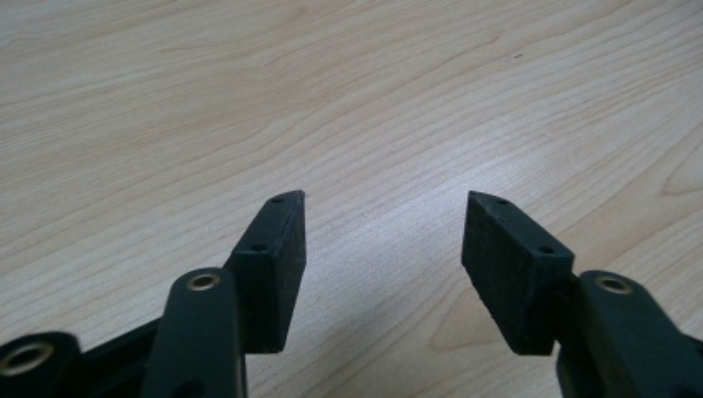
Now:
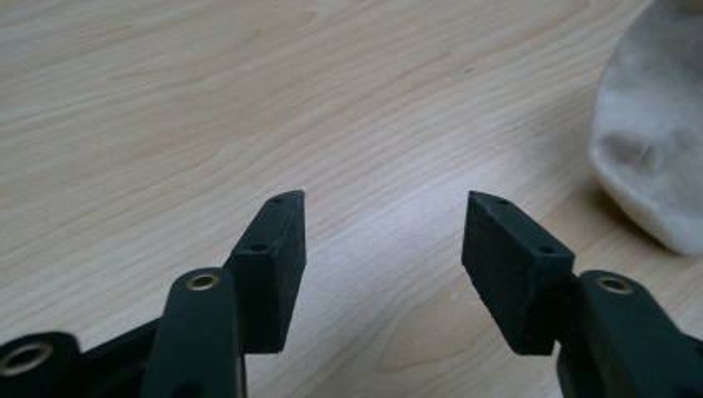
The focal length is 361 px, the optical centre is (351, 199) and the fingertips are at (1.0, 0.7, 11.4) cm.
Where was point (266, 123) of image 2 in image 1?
[313, 100]
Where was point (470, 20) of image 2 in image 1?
[519, 6]
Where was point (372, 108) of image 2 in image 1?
[420, 90]
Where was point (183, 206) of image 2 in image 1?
[233, 178]
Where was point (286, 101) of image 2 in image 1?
[333, 80]
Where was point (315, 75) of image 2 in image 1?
[362, 55]
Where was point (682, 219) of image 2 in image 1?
out of view
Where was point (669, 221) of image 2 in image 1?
out of view
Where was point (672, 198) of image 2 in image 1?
out of view
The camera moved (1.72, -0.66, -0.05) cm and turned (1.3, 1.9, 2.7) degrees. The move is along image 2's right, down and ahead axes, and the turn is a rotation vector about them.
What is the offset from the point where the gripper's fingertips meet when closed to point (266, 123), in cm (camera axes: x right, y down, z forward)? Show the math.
Same point in image 1: (313, 100)
Lens distortion: small
Corrected for the turn = (313, 100) rotated by (-1.3, -1.9, -2.7) degrees = (297, 111)
Parallax in x = 297 − 266 = 31 px
Pixels from centre = 297 − 351 = -54 px
Depth = (focal length × move right − pixels from centre × move ahead) ÷ parallax = (361 × 1.72 − (-54) × (-0.05)) ÷ 31 = (620.92 − 2.7) ÷ 31 = 618.22 ÷ 31 = 19.9 cm
Right of the camera = (x − centre x) × depth ÷ focal length = (266 − 351) × 19.9 ÷ 361 = -4.7 cm
Down from the camera = (y − centre y) × depth ÷ focal length = (123 − 199) × 19.9 ÷ 361 = -4.2 cm
From the fingertips = (right, down, depth) − fingertips = (-4.7, -4.2, 19.9) − (1.0, 0.7, 11.4) = (-5.7, -4.9, 8.5) cm
Would the fingertips close on that exact spot? no
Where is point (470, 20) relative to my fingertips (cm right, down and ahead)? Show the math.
Same point in image 1: (519, 6)
Lens distortion: small
Corrected for the turn = (519, 6) rotated by (-1.3, -1.9, -2.7) degrees = (494, 12)
Parallax in x = 494 − 470 = 24 px
Pixels from centre = 494 − 351 = 143 px
Depth = (focal length × move right − pixels from centre × move ahead) ÷ parallax = (361 × 1.72 − 143 × (-0.05)) ÷ 24 = (620.92 − (-7.15)) ÷ 24 = 628.07 ÷ 24 = 26.2 cm
Right of the camera = (x − centre x) × depth ÷ focal length = (470 − 351) × 26.2 ÷ 361 = 8.6 cm
Down from the camera = (y − centre y) × depth ÷ focal length = (20 − 199) × 26.2 ÷ 361 = -13.0 cm
From the fingertips = (right, down, depth) − fingertips = (8.6, -13.0, 26.2) − (1.0, 0.7, 11.4) = (7.6, -13.7, 14.8) cm
Would the fingertips close on that exact spot? no
